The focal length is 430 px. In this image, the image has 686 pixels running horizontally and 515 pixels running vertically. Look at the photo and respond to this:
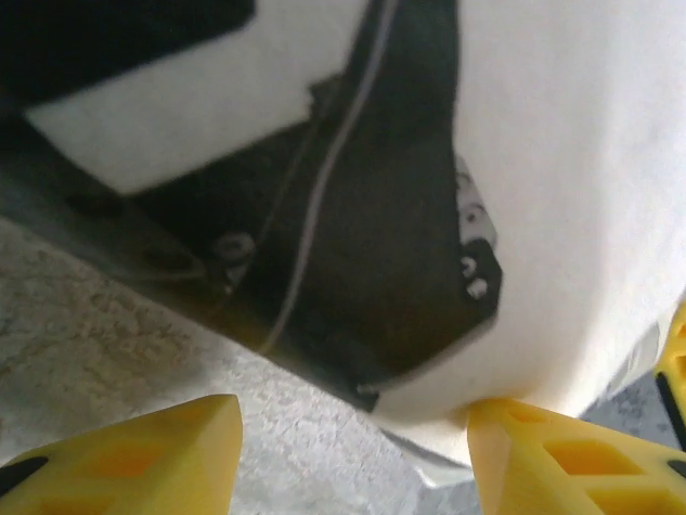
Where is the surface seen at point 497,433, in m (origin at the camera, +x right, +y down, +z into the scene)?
(0.028, 0.031, 0.075)

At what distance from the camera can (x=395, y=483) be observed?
0.23 meters

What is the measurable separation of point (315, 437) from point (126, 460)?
0.279ft

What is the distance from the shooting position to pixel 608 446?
0.07 meters

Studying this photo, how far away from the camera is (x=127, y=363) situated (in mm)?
85

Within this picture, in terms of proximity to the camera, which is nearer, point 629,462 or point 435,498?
point 629,462

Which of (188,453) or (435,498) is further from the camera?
(435,498)

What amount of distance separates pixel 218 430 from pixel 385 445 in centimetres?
13.0

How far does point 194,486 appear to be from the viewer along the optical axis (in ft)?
0.23

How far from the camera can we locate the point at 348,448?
0.554ft

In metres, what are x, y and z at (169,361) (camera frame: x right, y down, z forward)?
(-0.037, 0.022, 0.091)

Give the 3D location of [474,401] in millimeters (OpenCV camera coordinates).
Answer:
(29, 32, 93)

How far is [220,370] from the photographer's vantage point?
101mm

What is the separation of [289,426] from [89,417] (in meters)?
0.06

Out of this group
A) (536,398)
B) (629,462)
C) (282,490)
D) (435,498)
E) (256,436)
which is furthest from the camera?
(435,498)

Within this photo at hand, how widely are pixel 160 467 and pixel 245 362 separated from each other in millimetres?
43

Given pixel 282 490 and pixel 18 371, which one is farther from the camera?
pixel 282 490

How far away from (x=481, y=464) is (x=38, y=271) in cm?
8.6

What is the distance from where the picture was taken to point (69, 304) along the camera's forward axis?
0.07 m

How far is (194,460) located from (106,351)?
1.10 inches

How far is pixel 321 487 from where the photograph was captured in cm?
17.4

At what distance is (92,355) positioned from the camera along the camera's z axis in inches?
3.11

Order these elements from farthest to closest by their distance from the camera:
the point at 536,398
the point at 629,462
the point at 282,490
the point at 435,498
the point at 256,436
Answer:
the point at 435,498 → the point at 282,490 → the point at 256,436 → the point at 536,398 → the point at 629,462
